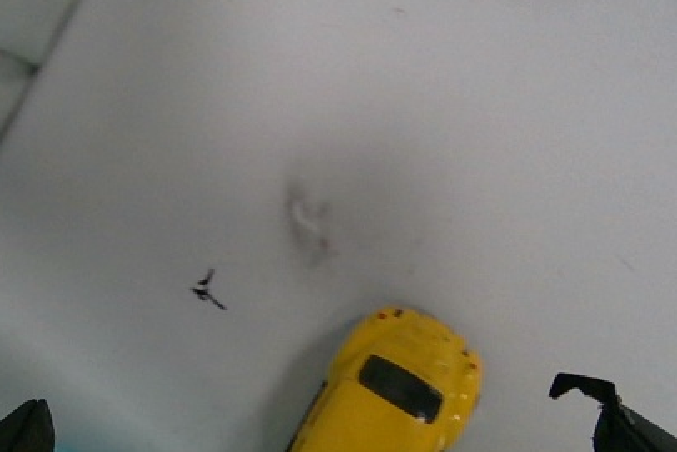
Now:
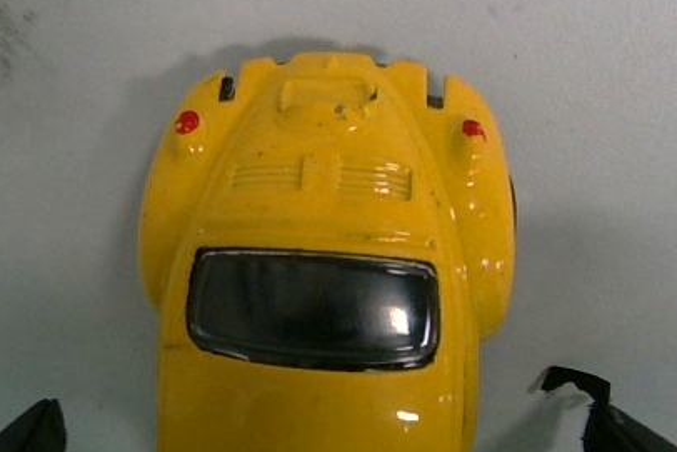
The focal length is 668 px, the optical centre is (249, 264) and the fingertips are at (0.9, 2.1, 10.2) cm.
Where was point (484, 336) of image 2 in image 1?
[446, 444]
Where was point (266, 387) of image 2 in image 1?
[375, 403]
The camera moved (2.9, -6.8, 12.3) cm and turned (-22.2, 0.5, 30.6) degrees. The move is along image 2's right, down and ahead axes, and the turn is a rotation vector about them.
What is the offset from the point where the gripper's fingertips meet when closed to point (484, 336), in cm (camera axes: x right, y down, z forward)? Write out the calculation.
Same point in image 1: (446, 444)
Lens distortion: small
Corrected for the turn = (446, 444) rotated by (22.2, -0.5, -30.6) degrees = (436, 69)
Shift in y = 69 - 336 = -267 px
Pixels from centre = 69 - 264 = -195 px
Depth = (focal length * move down - pixels from centre * move ahead) / shift = (668 * (-6.8) - (-195) * 12.3) / (-267) = (-4542.4 - (-2398.5)) / (-267) = -2143.9 / (-267) = 8.0 cm
Right of the camera = (x - centre x) * depth / focal length = (484 - 249) * 8.0 / 668 = 2.8 cm
Down from the camera = (y - centre y) * depth / focal length = (336 - 264) * 8.0 / 668 = 0.9 cm
Offset = (right, down, depth) - fingertips = (2.8, 0.9, 8.0) - (0.9, 2.1, 10.2) = (1.9, -1.2, -2.2) cm
Would the fingertips close on that exact spot? no
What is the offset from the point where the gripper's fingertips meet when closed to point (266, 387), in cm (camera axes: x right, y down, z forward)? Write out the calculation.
Same point in image 1: (375, 403)
Lens distortion: small
Corrected for the turn = (375, 403) rotated by (22.2, -0.5, -30.6) degrees = (356, 69)
Shift in y = 69 - 387 = -318 px
Pixels from centre = 69 - 264 = -195 px
Depth = (focal length * move down - pixels from centre * move ahead) / shift = (668 * (-6.8) - (-195) * 12.3) / (-318) = (-4542.4 - (-2398.5)) / (-318) = -2143.9 / (-318) = 6.7 cm
Right of the camera = (x - centre x) * depth / focal length = (266 - 249) * 6.7 / 668 = 0.2 cm
Down from the camera = (y - centre y) * depth / focal length = (387 - 264) * 6.7 / 668 = 1.2 cm
Offset = (right, down, depth) - fingertips = (0.2, 1.2, 6.7) - (0.9, 2.1, 10.2) = (-0.7, -0.9, -3.5) cm
Would the fingertips close on that exact spot? no
